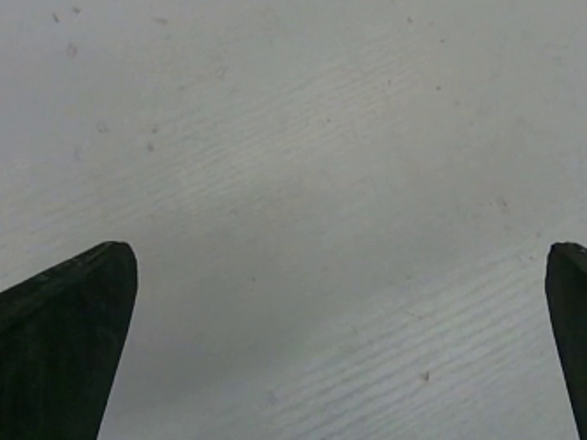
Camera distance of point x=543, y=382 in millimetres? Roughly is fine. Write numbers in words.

Two hundred seventy-six millimetres

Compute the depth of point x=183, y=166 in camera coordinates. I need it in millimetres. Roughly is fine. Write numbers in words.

Two hundred fifty-nine millimetres

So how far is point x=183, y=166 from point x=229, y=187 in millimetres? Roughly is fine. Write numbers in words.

Eighteen millimetres

